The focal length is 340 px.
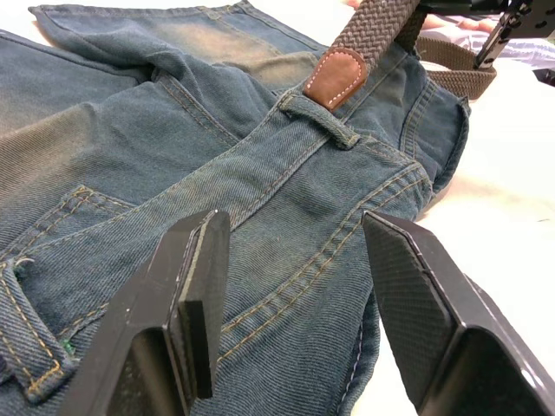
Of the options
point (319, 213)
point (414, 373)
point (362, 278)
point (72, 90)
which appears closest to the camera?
point (414, 373)

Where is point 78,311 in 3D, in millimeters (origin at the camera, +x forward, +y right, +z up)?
(103, -59, -32)

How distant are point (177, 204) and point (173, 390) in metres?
0.08

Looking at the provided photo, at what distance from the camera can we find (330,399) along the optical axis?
0.11 m

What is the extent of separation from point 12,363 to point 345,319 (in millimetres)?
105

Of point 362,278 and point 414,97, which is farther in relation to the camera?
point 414,97

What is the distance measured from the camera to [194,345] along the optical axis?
62 mm

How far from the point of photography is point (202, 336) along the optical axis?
6.2 cm

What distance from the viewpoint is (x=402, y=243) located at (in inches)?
2.88

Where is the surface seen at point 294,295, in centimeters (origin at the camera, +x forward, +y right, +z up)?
(13.6, 0.8, -3.5)

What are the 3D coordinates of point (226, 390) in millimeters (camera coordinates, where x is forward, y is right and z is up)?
(109, -15, -59)

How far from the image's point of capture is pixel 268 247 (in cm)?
15.1

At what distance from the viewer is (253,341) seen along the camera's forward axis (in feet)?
0.40

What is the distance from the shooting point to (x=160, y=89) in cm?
18.7

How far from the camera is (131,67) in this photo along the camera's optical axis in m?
0.24

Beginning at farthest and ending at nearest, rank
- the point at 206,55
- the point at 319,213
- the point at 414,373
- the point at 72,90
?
the point at 206,55
the point at 72,90
the point at 319,213
the point at 414,373

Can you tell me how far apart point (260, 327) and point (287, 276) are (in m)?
0.03

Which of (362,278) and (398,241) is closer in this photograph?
(398,241)

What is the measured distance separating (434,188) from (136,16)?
32.8 centimetres

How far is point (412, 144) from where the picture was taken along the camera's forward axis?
0.23 m

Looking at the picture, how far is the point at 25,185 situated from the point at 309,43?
12.73 inches

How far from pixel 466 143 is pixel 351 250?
0.19m
